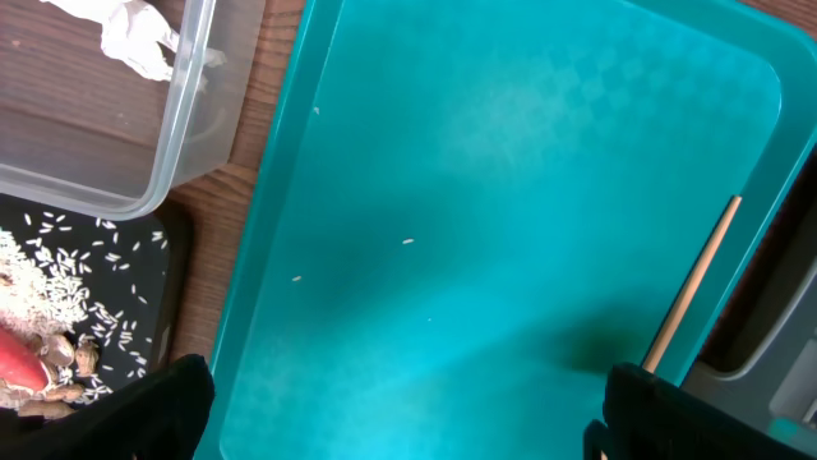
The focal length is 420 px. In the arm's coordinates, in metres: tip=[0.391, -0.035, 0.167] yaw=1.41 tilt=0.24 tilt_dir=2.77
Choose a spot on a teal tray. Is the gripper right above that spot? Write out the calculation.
Teal tray: pixel (520, 141)
Where the gripper would land: (393, 226)
Gap right in the image ≈ 0.076 m
Gap up in the image ≈ 0.054 m
Image right, in the arm's axes = (cos(yaw), sin(yaw)) = (cos(1.41), sin(1.41)) = (0.160, 0.987)
Image up, in the arm's axes = (-sin(yaw), cos(yaw)) = (-0.987, 0.160)
Move = gap right · image right + gap up · image up = 0.076 · (0.160, 0.987) + 0.054 · (-0.987, 0.160) = (-0.041, 0.084) m
Target = tip + move = (0.391, -0.035) + (-0.041, 0.084) = (0.350, 0.049) m
Distance to move = √((-0.041)² + 0.084²) = 0.093 m
Lined up (within 0.02 m)? 0.093 ≥ 0.02, so no
